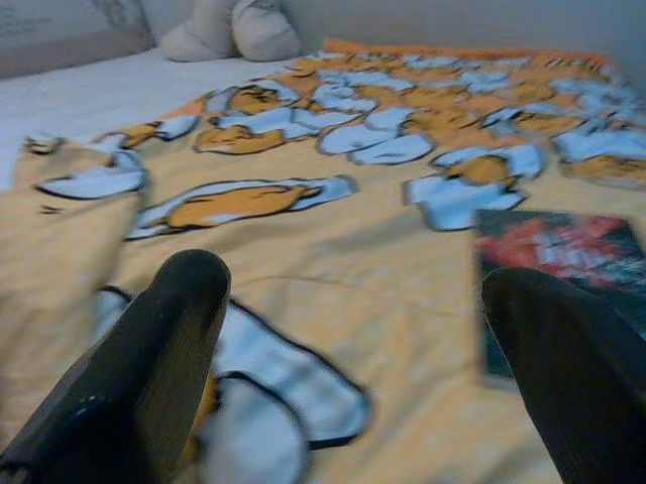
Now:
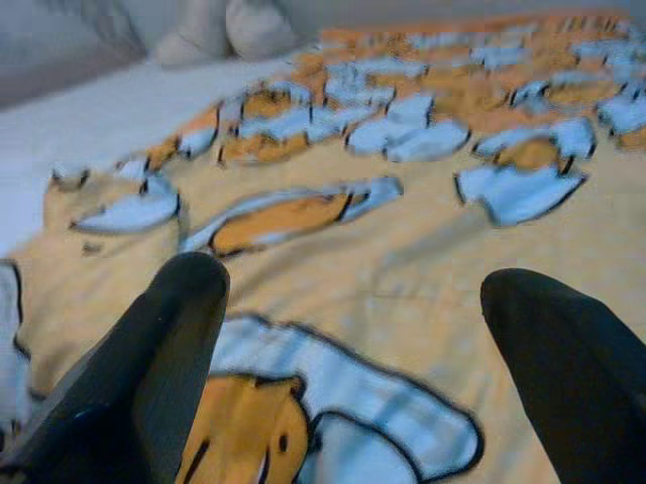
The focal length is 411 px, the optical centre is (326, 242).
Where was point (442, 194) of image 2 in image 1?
[391, 196]
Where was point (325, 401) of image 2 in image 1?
[233, 364]
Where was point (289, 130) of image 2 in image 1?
[267, 126]
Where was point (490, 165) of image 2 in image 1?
[441, 177]
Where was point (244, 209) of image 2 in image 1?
[206, 191]
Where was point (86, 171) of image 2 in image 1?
[60, 141]
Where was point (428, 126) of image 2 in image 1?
[398, 137]
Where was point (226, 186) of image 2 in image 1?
[195, 169]
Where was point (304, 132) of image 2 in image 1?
[281, 129]
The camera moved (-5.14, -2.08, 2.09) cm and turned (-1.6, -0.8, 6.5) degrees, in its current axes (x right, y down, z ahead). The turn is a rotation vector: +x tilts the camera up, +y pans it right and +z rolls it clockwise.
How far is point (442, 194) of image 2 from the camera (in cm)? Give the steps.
Same point in image 1: (391, 196)
Lens distortion: small
Corrected for the turn = (391, 196) rotated by (1.6, 0.8, -6.5) degrees = (391, 177)
Disparity in x = 391 − 442 = -51 px
Pixels from centre = 391 − 326 = 65 px
Depth = (focal length × move right − pixels from centre × move ahead) / disparity = (411 × (-5.14) − 65 × 2.09) / (-51) = (-2112.54 − 135.85) / (-51) = -2248.39 / (-51) = 44.1 cm
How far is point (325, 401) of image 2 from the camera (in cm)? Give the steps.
Same point in image 1: (233, 364)
Lens distortion: small
Corrected for the turn = (233, 364) rotated by (1.6, 0.8, -6.5) degrees = (253, 361)
Disparity in x = 253 − 325 = -72 px
Pixels from centre = 253 − 326 = -73 px
Depth = (focal length × move right − pixels from centre × move ahead) / disparity = (411 × (-5.14) − (-73) × 2.09) / (-72) = (-2112.54 − (-152.57)) / (-72) = -1959.97 / (-72) = 27.2 cm
